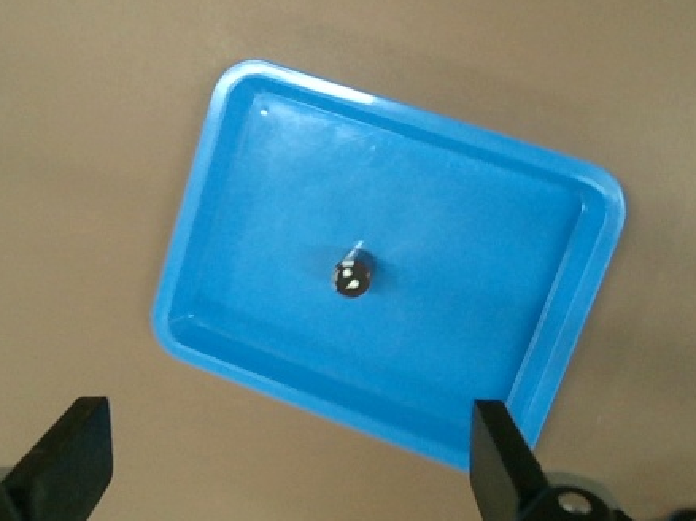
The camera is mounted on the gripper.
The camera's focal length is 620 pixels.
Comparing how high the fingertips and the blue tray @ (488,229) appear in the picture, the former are lower.
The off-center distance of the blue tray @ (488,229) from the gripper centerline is 14.0 cm to the right.
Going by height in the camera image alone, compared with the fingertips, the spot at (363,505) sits lower.
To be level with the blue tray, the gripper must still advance 34.1 cm.
